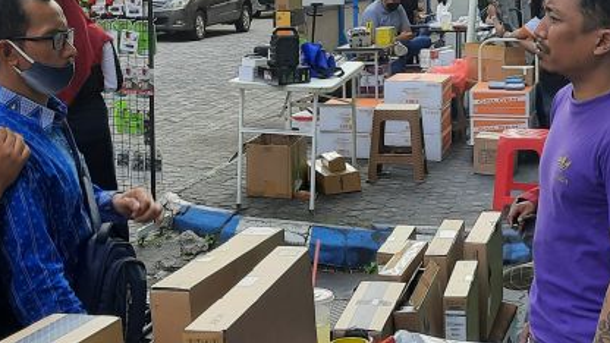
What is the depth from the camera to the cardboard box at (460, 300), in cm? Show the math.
Opposite edges: (463, 259), (462, 340)
True size across the line of sight ≈ 30.3 cm
Size in pixels = sqrt((463 - 462)^2 + (340 - 259)^2) = 81 px
Focal length ≈ 1050 px
Distance = focal length * true size / size in pixels = 1050 * 30.3 / 81 = 392.8 cm
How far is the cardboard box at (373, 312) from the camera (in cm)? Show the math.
Opposite edges: (334, 333), (406, 285)
True size across the line of sight ≈ 28.1 cm
Size in pixels = sqrt((406 - 334)^2 + (333 - 285)^2) = 87 px
Distance = focal length * true size / size in pixels = 1050 * 28.1 / 87 = 339.1 cm
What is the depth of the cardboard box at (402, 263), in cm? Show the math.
Opposite edges: (383, 280), (427, 243)
True size across the line of sight ≈ 21.7 cm
Size in pixels = sqrt((427 - 383)^2 + (280 - 243)^2) = 57 px
Distance = focal length * true size / size in pixels = 1050 * 21.7 / 57 = 399.7 cm
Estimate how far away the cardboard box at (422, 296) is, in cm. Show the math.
Opposite edges: (427, 265), (427, 335)
True size across the line of sight ≈ 24.5 cm
Size in pixels = 335 - 265 = 70 px
Distance = focal length * true size / size in pixels = 1050 * 24.5 / 70 = 367.5 cm
